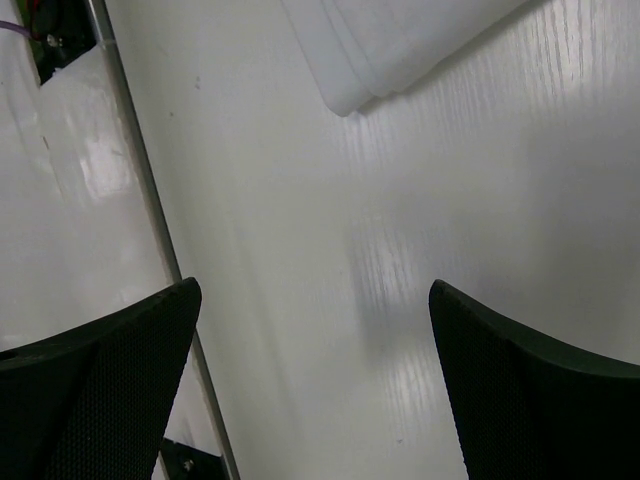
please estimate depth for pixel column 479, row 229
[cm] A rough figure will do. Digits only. 22
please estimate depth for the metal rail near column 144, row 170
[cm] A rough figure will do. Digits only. 36
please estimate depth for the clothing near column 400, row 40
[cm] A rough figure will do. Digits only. 19
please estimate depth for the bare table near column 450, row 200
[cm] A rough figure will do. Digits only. 22
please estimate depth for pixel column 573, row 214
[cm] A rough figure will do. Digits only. 19
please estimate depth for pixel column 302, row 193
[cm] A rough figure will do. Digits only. 27
